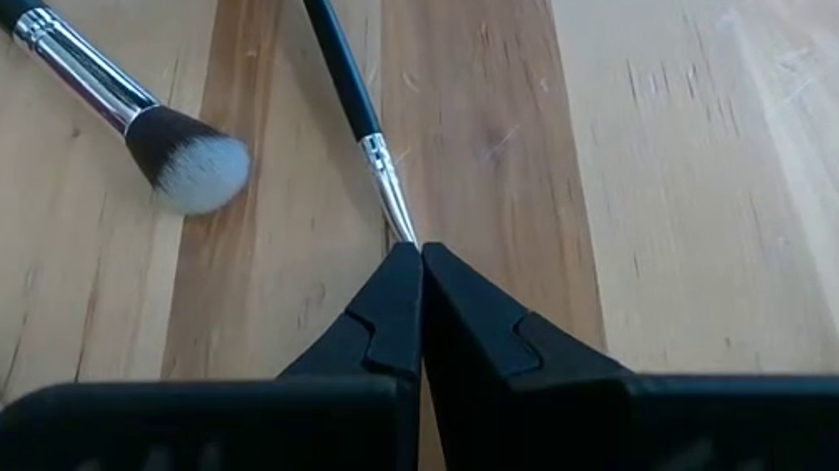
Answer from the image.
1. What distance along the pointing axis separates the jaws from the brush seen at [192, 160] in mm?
~7mm
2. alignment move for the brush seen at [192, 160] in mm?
47mm to the left, 20mm up
